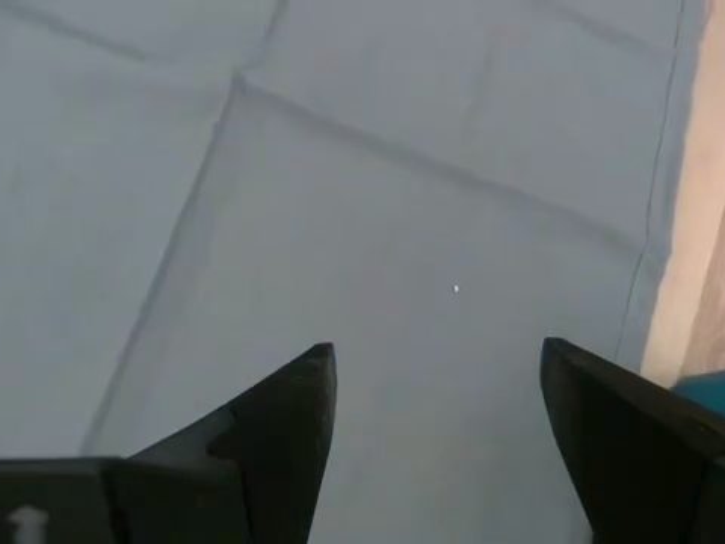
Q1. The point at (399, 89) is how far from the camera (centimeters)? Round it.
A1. 25 centimeters

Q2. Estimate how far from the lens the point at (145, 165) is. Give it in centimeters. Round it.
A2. 23 centimeters

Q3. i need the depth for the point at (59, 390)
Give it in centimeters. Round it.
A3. 21 centimeters

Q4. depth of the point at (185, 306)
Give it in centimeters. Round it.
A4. 22 centimeters

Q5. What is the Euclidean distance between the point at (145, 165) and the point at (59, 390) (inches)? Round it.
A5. 4 inches

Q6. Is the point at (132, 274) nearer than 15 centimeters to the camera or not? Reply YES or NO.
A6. NO

